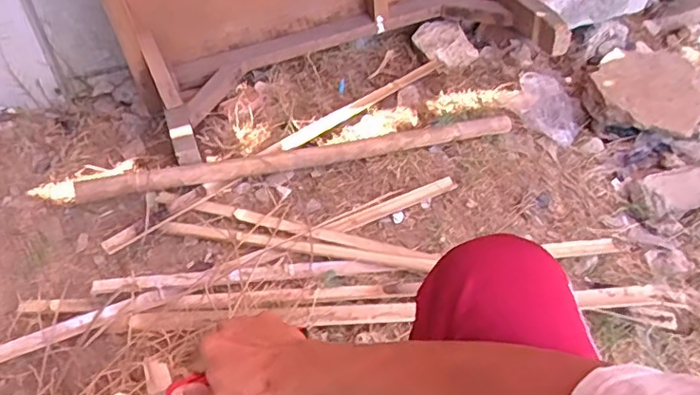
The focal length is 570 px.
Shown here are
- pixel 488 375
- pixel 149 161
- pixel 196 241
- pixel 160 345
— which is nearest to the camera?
pixel 488 375

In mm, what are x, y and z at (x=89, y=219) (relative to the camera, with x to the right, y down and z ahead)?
(-506, 43, 1113)

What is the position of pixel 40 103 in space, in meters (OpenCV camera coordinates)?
(-0.709, -0.214, 1.311)

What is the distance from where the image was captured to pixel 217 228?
3.454ft

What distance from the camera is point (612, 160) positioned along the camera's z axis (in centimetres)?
126.5

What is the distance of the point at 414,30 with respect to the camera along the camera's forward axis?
1.54 m

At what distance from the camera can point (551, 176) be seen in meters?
1.21

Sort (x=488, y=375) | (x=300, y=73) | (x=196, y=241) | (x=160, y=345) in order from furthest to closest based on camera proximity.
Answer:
(x=300, y=73), (x=196, y=241), (x=160, y=345), (x=488, y=375)

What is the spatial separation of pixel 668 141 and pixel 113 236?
1.18m

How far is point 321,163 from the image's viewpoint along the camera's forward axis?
1173 millimetres

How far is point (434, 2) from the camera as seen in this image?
1461 millimetres

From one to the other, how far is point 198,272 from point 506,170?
64.9 centimetres

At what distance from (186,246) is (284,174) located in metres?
0.23

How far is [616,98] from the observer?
1.32m

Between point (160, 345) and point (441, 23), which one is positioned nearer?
point (160, 345)

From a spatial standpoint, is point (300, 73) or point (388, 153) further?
point (300, 73)

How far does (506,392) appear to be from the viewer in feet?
1.19

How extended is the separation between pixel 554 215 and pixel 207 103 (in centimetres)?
76.5

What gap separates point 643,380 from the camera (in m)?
0.31

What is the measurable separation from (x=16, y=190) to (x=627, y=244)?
3.972 ft

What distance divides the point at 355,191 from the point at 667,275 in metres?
0.59

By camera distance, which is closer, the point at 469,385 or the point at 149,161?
the point at 469,385

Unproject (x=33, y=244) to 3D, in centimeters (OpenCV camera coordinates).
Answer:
(-59.0, 8.8, 106.8)
